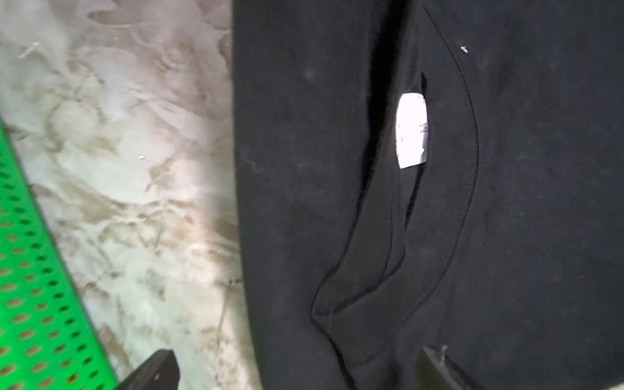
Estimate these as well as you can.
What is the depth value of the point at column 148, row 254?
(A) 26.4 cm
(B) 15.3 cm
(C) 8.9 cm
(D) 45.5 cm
B
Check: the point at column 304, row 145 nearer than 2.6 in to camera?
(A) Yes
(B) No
B
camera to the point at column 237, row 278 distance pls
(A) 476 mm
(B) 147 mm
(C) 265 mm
B
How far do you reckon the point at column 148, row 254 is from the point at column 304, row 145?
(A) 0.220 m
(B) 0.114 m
B
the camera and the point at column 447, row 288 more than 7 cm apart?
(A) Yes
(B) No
A
